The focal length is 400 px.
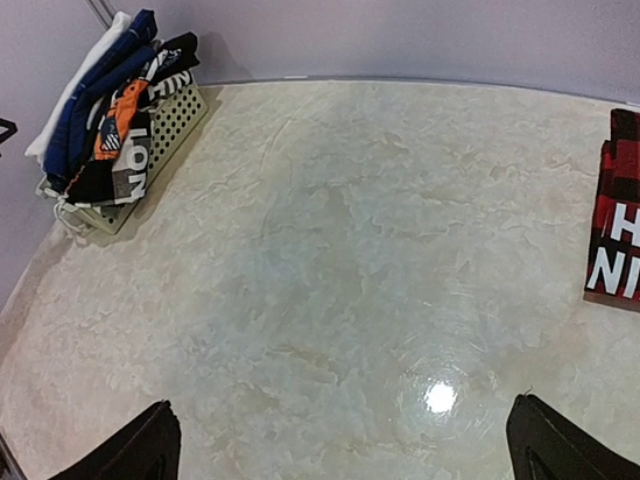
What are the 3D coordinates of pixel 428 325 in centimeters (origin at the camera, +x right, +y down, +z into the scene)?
(9.0, 7.2, 31.9)

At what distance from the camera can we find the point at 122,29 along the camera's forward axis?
1.541 feet

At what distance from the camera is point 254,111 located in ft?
1.919

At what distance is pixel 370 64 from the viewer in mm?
536

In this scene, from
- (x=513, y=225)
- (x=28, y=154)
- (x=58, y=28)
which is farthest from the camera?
(x=58, y=28)

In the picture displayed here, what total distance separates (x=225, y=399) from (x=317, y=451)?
4.06 inches

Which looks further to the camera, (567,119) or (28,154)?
(28,154)

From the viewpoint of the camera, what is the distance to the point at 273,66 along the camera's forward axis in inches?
24.56

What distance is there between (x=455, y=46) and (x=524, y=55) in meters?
0.089

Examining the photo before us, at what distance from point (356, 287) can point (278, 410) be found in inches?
5.20

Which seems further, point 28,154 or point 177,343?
point 28,154

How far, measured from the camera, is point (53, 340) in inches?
18.81

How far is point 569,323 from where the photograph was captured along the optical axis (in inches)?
10.71

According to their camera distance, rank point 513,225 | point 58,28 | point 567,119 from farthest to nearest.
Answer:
point 58,28, point 567,119, point 513,225

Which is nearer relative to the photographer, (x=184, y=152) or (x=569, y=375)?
(x=569, y=375)

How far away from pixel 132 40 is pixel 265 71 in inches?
9.57

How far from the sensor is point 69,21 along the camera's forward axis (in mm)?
604

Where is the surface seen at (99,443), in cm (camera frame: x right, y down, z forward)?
(-24.9, 22.9, 36.1)

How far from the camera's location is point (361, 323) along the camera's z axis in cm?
34.1

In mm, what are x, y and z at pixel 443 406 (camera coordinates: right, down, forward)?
(93, 129, 278)

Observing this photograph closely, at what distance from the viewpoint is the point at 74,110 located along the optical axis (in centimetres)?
44.1

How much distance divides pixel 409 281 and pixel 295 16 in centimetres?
41.4

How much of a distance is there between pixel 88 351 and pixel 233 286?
0.755ft
